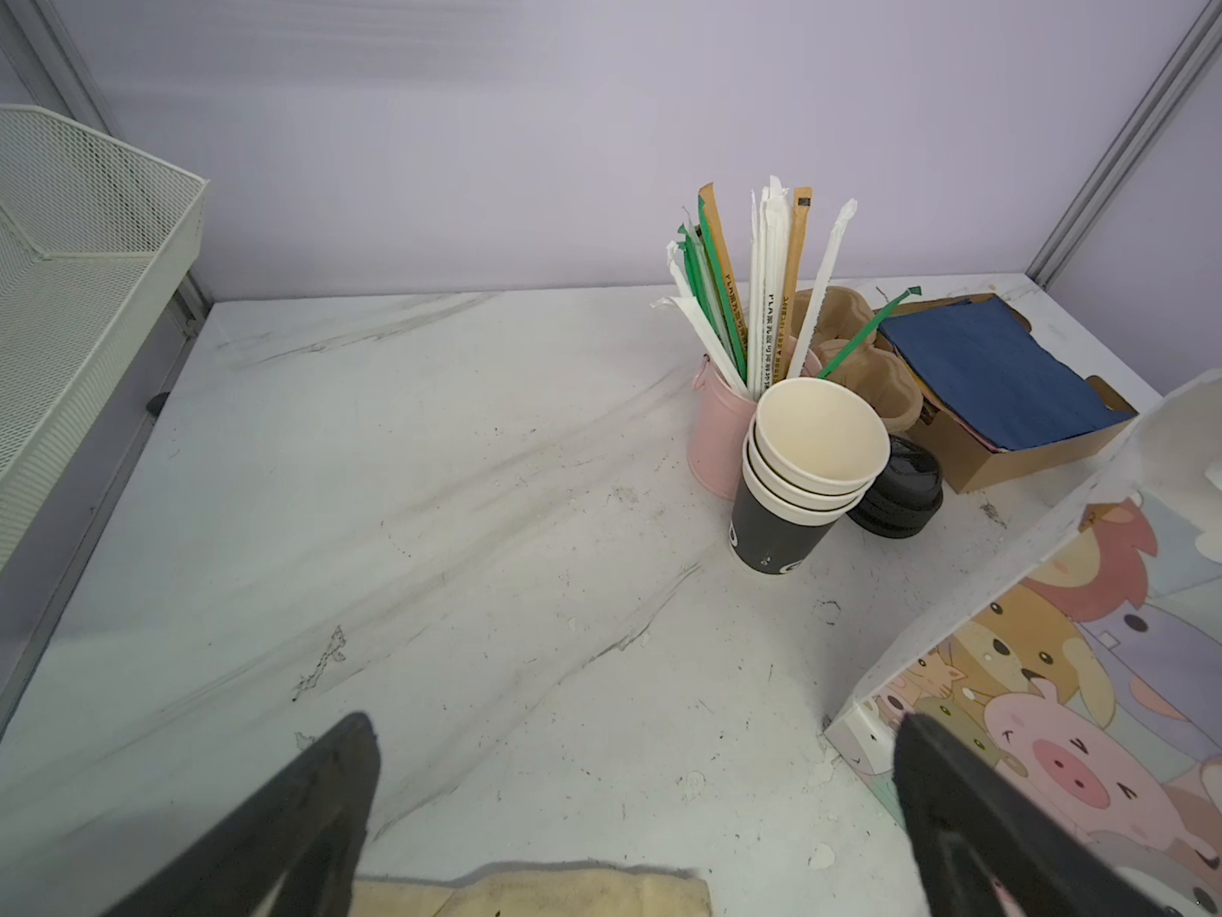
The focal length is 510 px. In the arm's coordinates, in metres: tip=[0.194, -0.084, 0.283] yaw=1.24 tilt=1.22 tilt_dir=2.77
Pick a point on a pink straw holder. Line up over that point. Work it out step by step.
Pink straw holder: pixel (718, 428)
Spot straight below the gripper: (600, 891)
Gap right in the picture ≈ 0.079 m
Gap up in the picture ≈ 0.277 m
Picture right, in the arm's axes = (cos(yaw), sin(yaw)) = (cos(1.24), sin(1.24)) = (0.325, 0.946)
Picture up, in the arm's axes = (-sin(yaw), cos(yaw)) = (-0.946, 0.325)
Move = gap right * picture right + gap up * picture up = 0.079 * (0.325, 0.946) + 0.277 * (-0.946, 0.325) = (-0.236, 0.165) m
New position = tip + move = (0.194, -0.084) + (-0.236, 0.165) = (-0.042, 0.081) m
Length of the move = sqrt((-0.236)^2 + 0.165^2) = 0.288 m
Lined up to begin with (within 0.02 m)? 0.288 >= 0.02, so no
